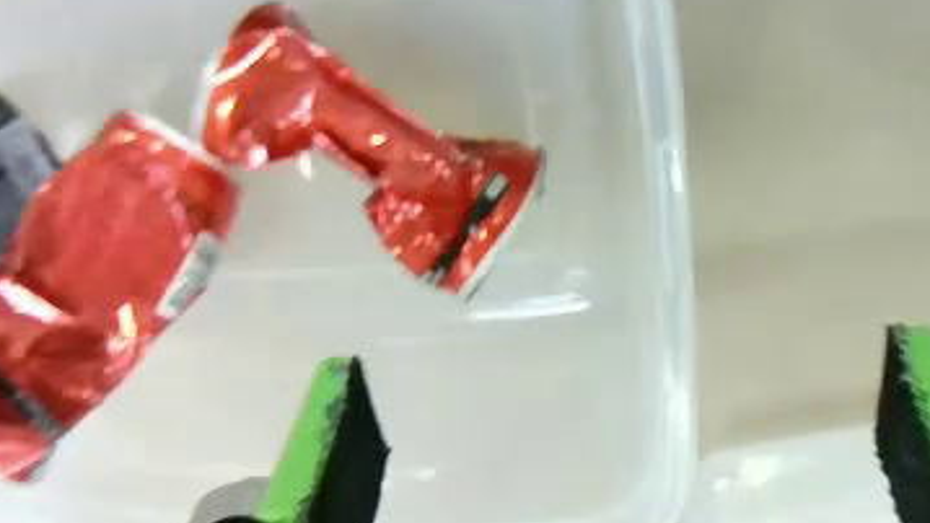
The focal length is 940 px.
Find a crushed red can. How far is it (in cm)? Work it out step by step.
Location: (281, 97)
Endpoints: (216, 65), (509, 231)
Size in pixels = sqrt((509 - 216)^2 + (231 - 65)^2) = 337 px
Physical size: about 9.3 cm
Depth = focal length * physical size / size in pixels = 940 * 9.3 / 337 = 25.9 cm
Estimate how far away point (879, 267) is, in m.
0.395
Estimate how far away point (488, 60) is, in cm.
30.2
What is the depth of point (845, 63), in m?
0.373
